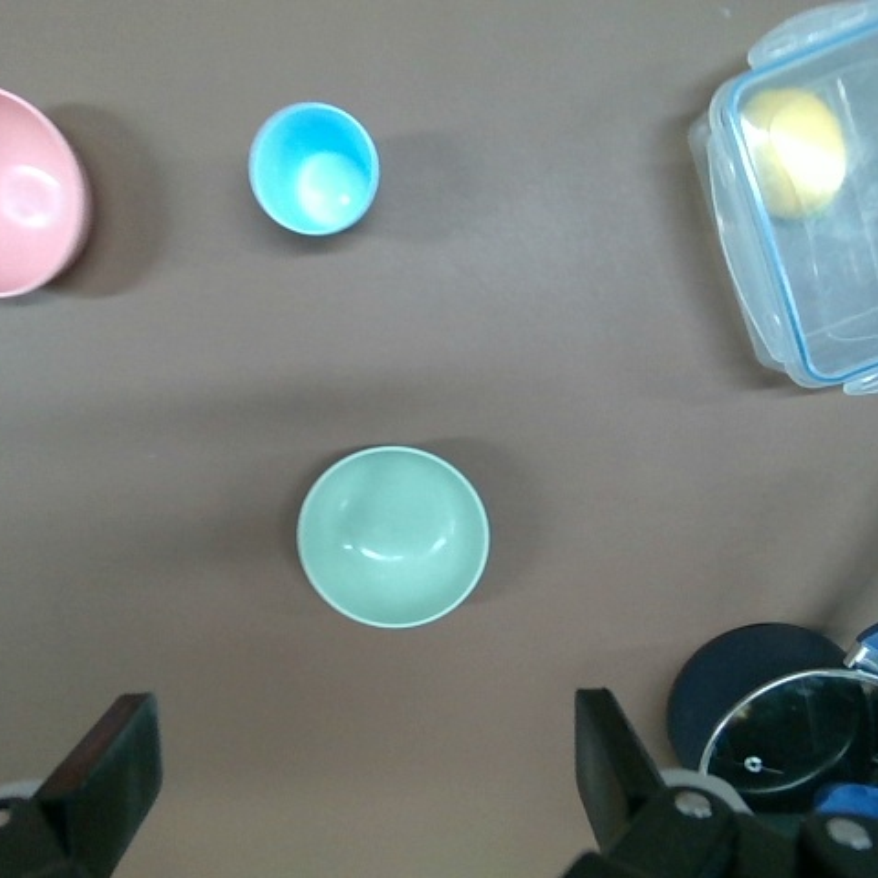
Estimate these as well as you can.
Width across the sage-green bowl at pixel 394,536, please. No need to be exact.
Maybe 142 millimeters.
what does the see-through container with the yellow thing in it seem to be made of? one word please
plastic
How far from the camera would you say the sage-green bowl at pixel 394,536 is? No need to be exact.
I'd estimate 555 millimeters.
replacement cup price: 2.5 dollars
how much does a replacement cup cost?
a replacement cup costs 2.5 dollars.
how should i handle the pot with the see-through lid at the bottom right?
keep it level and move it gently so the lid doesn't slide off.
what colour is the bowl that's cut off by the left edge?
light pink
